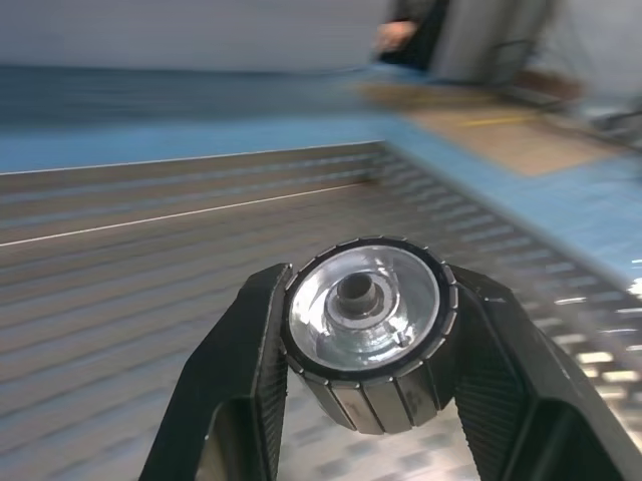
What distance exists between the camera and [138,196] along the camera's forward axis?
0.251 meters

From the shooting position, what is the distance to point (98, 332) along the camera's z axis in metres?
0.181

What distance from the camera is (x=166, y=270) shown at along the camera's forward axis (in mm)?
225

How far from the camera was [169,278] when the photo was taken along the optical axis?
0.721ft

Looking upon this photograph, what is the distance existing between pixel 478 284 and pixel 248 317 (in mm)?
47

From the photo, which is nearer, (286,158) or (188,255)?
(188,255)

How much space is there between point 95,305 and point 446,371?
7.04 inches

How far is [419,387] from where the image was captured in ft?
0.245

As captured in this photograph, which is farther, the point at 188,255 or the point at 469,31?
the point at 469,31

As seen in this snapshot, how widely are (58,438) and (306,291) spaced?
0.118m

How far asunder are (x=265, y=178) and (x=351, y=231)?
7.7 centimetres

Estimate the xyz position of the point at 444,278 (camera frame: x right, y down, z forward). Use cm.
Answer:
(2.5, 0.7, 8.1)

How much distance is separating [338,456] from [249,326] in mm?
106

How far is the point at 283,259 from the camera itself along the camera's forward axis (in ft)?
0.839

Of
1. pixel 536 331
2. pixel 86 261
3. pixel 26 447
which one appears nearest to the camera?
pixel 536 331

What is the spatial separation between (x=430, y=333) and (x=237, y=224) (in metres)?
0.220

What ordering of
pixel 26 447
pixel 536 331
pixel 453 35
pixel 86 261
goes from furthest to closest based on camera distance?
pixel 453 35 → pixel 86 261 → pixel 26 447 → pixel 536 331

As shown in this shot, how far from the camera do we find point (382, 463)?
0.506 ft

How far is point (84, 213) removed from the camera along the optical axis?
0.772ft

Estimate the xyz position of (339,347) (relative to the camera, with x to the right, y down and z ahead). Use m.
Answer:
(0.003, 0.021, 0.079)

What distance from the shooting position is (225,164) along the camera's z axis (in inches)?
10.79

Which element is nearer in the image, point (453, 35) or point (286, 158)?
point (286, 158)

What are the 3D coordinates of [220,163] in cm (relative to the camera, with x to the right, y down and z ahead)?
(-7.0, -5.4, 27.1)
